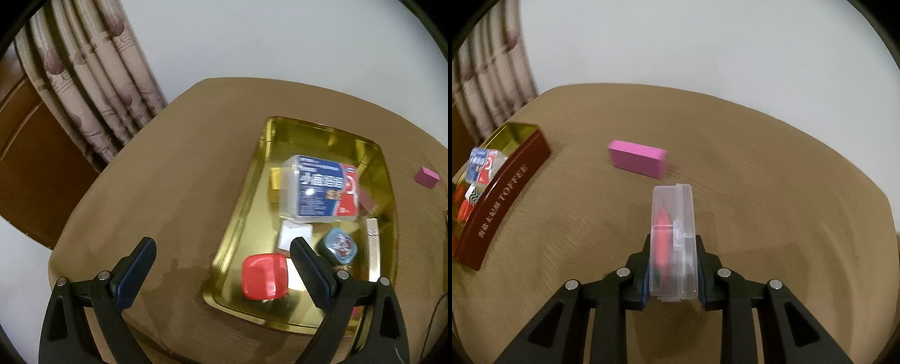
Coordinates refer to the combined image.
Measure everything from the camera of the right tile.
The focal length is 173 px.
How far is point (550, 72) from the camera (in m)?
0.38
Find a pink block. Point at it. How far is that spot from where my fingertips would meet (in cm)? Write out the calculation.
Where the fingertips would meet: pixel (677, 234), depth ≈ 12.9 cm
Pink block: pixel (637, 162), depth ≈ 16.6 cm
Forward = object depth − fingertip depth = 16.6 − 12.9 = 3.7 cm
Right of the fingertips ≈ -4.0 cm
Down from the fingertips ≈ -6.1 cm
Straight-line distance = √(forward² + right² + down²) = √(3.7² + (-4.0)² + (-6.1)²) = 8.2 cm
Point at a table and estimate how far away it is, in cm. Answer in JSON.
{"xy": [774, 182], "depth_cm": 17.5}
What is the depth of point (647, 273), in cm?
7.7
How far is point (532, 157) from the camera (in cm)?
17.5
